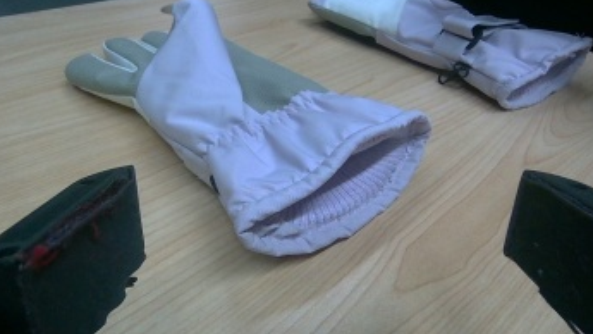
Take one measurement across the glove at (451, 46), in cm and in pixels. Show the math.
True span ~ 23.4 cm
Edge pixels: (311, 7), (568, 79)
Apparent span = sqrt((568 - 311)**2 + (79 - 7)**2) = 267 px
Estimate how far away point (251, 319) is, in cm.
13.6
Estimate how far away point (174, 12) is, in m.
0.25
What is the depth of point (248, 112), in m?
0.18
